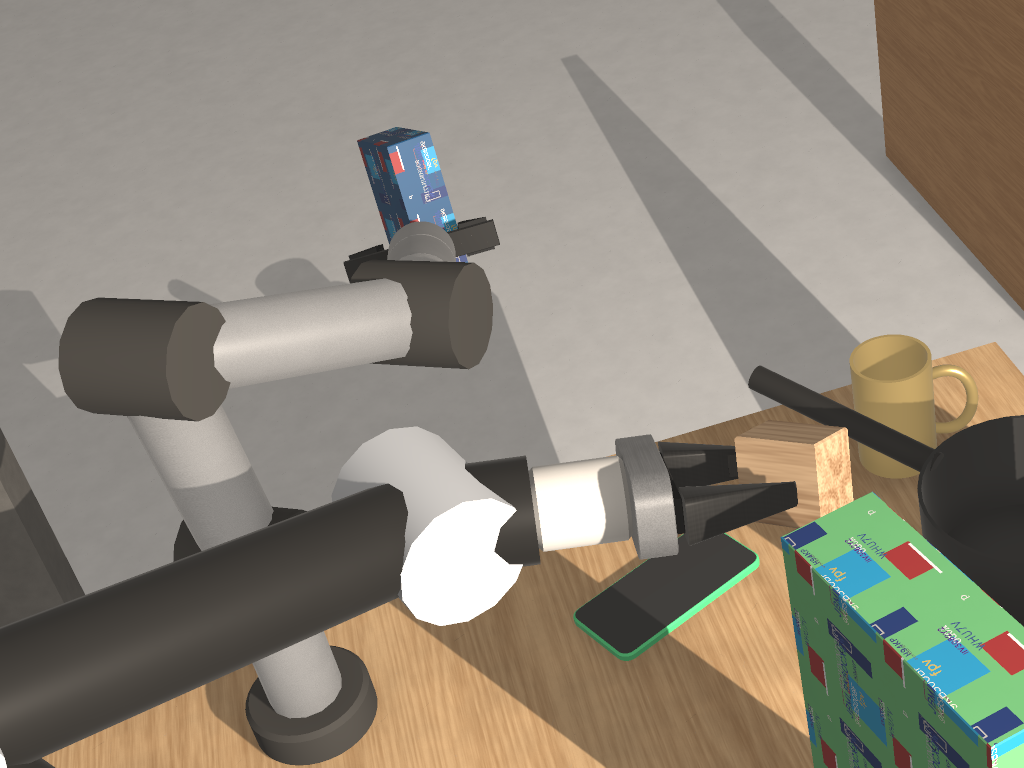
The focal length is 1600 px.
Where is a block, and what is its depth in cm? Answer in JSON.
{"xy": [800, 464], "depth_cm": 102.8}
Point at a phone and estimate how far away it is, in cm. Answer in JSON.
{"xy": [664, 594], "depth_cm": 132.7}
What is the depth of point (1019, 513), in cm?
132.3
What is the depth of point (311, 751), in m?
1.256
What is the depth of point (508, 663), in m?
1.313
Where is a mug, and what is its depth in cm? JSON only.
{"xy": [902, 396], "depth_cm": 133.8}
